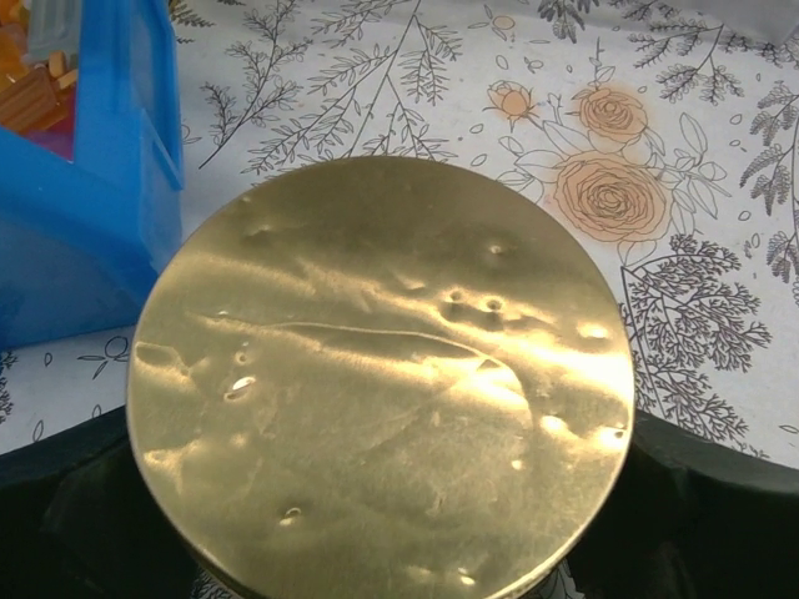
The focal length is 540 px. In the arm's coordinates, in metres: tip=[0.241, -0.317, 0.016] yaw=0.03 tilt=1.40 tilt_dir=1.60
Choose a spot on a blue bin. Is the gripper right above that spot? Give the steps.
Blue bin: pixel (19, 242)
Going straight down, the gripper lands at: (383, 372)
Error right in the image ≈ -0.076 m
Error up in the image ≈ 0.007 m
Image right, in the arm's axes = (cos(yaw), sin(yaw)) = (cos(0.03), sin(0.03)) = (1.000, 0.030)
Image up, in the arm's axes = (-sin(yaw), cos(yaw)) = (-0.030, 1.000)
Move = error right × image right + error up × image up = -0.076 × (1.000, 0.030) + 0.007 × (-0.030, 1.000) = (-0.076, 0.005) m
Target = tip + move = (0.241, -0.317) + (-0.076, 0.005) = (0.165, -0.312) m
Length of the move = √((-0.076)² + 0.005²) = 0.076 m
Lined up (within 0.02 m)? 0.076 ≥ 0.02, so no
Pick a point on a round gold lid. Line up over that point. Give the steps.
Round gold lid: pixel (382, 381)
Going straight down, the gripper lands at: (383, 372)
Error right in the image ≈ 0.000 m
Error up in the image ≈ -0.027 m
Image right, in the arm's axes = (cos(yaw), sin(yaw)) = (cos(0.03), sin(0.03)) = (1.000, 0.030)
Image up, in the arm's axes = (-sin(yaw), cos(yaw)) = (-0.030, 1.000)
Move = error right × image right + error up × image up = 0.000 × (1.000, 0.030) + (-0.027) × (-0.030, 1.000) = (0.001, -0.027) m
Target = tip + move = (0.241, -0.317) + (0.001, -0.027) = (0.242, -0.344) m
Length of the move = √(0.001² + (-0.027)²) = 0.027 m
Lined up to begin with (within 0.02 m)? 0.027 ≥ 0.02, so no
